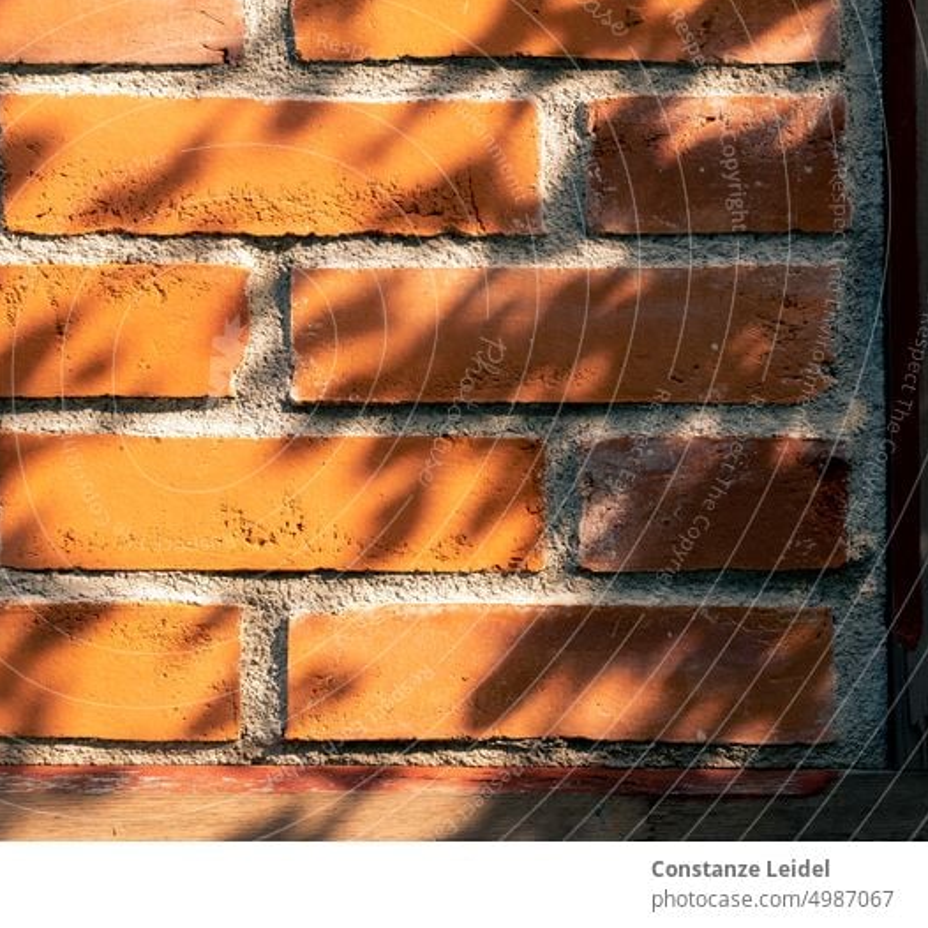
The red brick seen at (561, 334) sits 76.2 centimeters from the camera.
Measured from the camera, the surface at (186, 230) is 75.7 centimeters away.
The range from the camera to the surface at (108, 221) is 75.8 centimeters.
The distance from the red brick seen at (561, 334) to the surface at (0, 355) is 24.8 centimeters.
